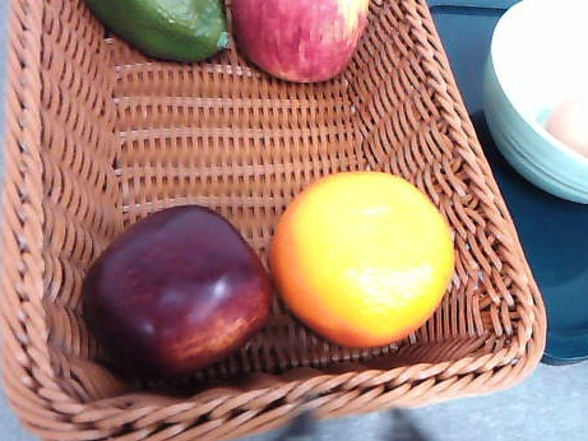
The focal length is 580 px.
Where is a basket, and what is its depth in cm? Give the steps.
Pixel: (59, 233)
Endpoints: (3, 218), (510, 218)
Apparent size = 510 - 3 = 507 px
Physical size ≈ 19.7 cm
Depth = focal length × physical size / apparent size = 580 × 19.7 / 507 = 22.5 cm
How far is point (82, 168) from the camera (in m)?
0.249
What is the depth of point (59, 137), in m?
0.234
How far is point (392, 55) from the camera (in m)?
0.314
